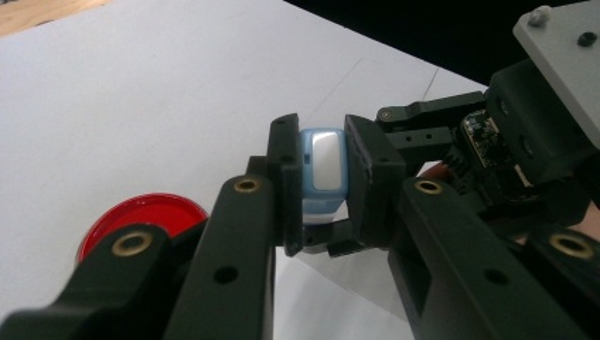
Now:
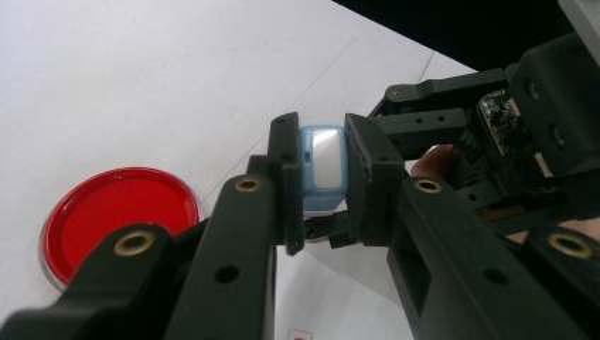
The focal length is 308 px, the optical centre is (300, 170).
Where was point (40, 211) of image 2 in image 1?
[75, 236]
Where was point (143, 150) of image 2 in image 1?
[163, 177]
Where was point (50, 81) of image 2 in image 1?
[82, 117]
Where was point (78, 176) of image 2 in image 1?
[107, 203]
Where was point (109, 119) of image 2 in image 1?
[133, 150]
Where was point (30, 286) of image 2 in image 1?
hidden
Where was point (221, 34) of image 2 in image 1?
[233, 64]
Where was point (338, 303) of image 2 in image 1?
[344, 318]
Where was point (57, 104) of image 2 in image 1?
[88, 138]
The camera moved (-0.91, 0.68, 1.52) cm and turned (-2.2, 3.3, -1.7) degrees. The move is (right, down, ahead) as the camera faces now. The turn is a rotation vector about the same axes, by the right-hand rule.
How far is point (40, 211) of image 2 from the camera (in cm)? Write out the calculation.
In image 1: (75, 236)
Lens distortion: small
Without the rotation = (75, 236) rotated by (2.2, -3.3, 1.7) degrees = (47, 219)
Parallax in y = 219 - 211 = 8 px, too small to triangulate
Depth by eye ≈ 17.4 cm
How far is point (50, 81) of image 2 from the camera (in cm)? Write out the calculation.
In image 1: (82, 117)
Lens distortion: small
Without the rotation = (82, 117) rotated by (2.2, -3.3, 1.7) degrees = (54, 95)
Parallax in y = 95 - 81 = 14 px
Pixels from centre = 95 - 170 = -75 px
Depth = (focal length * move down - pixels from centre * move ahead) / parallax = (308 * 0.68 - (-75) * 1.52) / 14 = (209.44 - (-114)) / 14 = 323.44 / 14 = 23.1 cm
